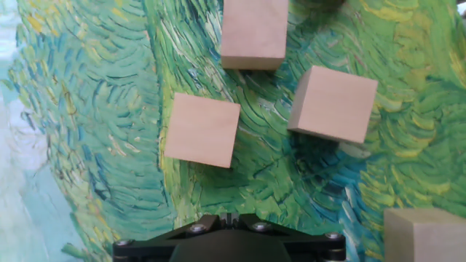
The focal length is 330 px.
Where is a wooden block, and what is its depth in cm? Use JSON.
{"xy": [255, 25], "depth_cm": 29.3}
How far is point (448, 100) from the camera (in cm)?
35.6
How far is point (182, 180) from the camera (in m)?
0.349
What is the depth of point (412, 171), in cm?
35.4
